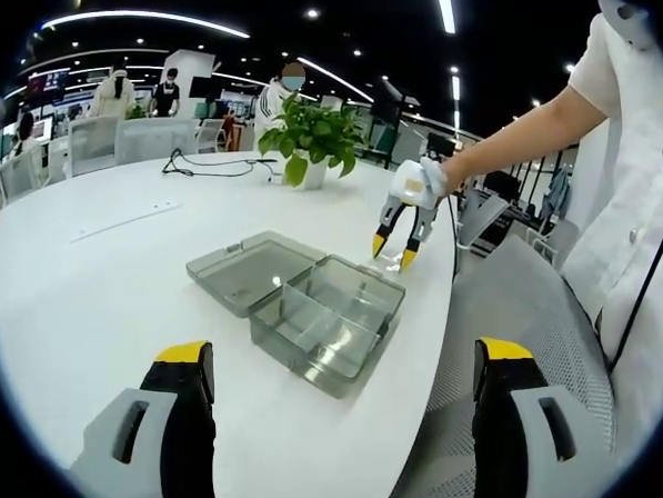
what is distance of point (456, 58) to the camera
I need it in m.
About 2.518 m.
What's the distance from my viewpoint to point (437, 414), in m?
About 0.186 m.
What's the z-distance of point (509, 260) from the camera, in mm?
About 300 mm.
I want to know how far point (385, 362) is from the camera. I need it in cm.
About 23.3 cm.
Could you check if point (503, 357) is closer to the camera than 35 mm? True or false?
False.
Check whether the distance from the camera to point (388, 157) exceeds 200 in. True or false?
False.
